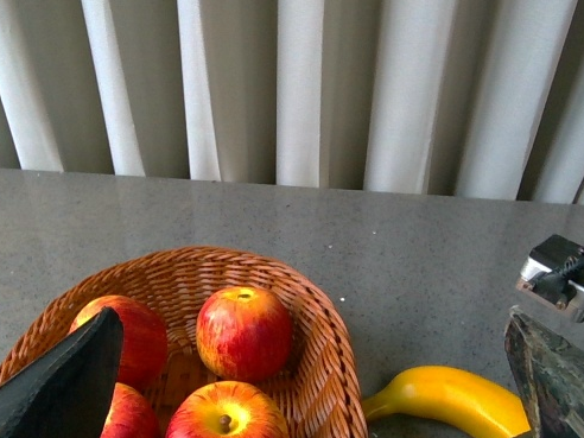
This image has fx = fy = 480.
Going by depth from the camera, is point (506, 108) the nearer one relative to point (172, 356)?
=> no
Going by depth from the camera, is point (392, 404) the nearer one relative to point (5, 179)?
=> yes
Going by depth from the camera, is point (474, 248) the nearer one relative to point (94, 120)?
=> yes
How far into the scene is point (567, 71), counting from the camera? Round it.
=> 0.61m
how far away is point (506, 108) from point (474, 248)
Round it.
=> 0.19m
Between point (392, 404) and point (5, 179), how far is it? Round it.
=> 0.66m
